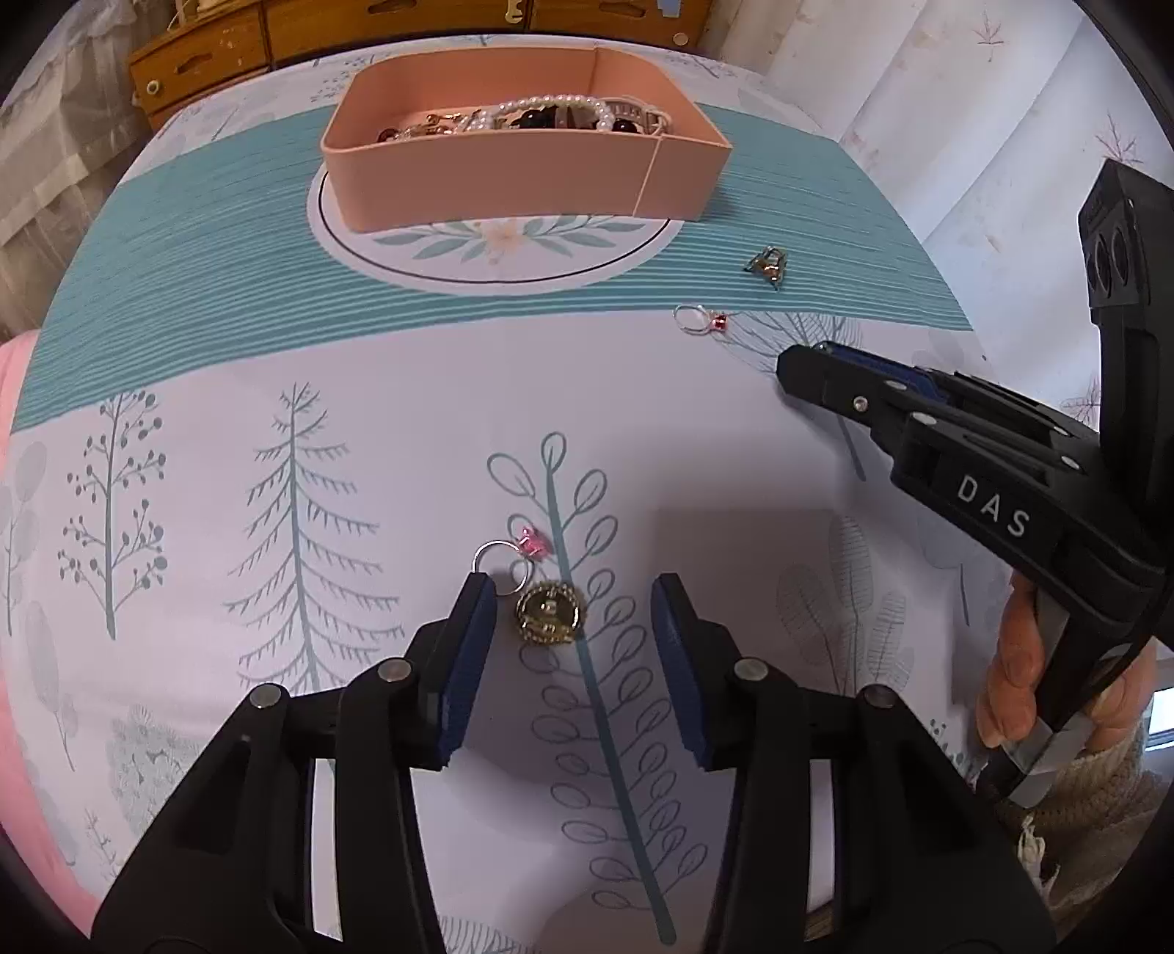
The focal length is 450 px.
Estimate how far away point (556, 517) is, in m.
0.139
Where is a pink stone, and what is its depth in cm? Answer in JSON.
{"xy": [514, 558], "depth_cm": 13.3}
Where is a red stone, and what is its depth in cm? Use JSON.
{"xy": [701, 320], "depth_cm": 17.7}
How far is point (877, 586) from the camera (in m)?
0.148
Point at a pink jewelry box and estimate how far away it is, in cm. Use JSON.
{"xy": [500, 184], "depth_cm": 16.4}
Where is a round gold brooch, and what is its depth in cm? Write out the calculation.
Position in the image: (549, 613)
Endpoints: (515, 613), (582, 613)
Apparent size = 582 − 515 = 67 px
True size ≈ 2.0 cm
Depth = focal length × true size / apparent size = 450 × 2.0 / 67 = 13.4 cm
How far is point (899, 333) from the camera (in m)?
0.206
